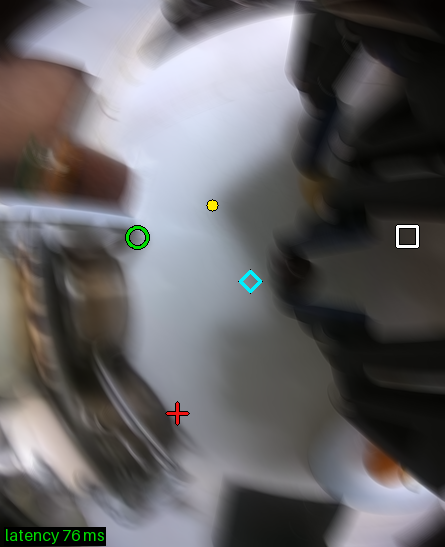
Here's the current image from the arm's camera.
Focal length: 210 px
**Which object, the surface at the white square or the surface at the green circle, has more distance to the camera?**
the surface at the green circle

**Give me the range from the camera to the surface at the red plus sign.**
23 centimetres

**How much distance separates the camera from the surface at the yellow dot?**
18 centimetres

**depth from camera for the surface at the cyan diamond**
17 centimetres

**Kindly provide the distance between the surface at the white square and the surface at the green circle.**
27 centimetres

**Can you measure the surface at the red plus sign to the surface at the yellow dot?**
25 centimetres

